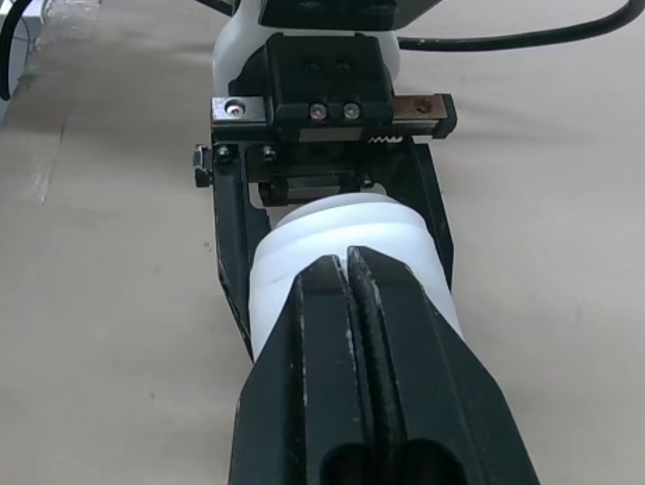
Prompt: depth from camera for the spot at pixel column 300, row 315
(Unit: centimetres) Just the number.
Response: 7.2

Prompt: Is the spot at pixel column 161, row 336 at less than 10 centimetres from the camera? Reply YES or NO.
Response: NO

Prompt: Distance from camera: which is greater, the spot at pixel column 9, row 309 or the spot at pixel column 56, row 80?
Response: spot at pixel column 56, row 80

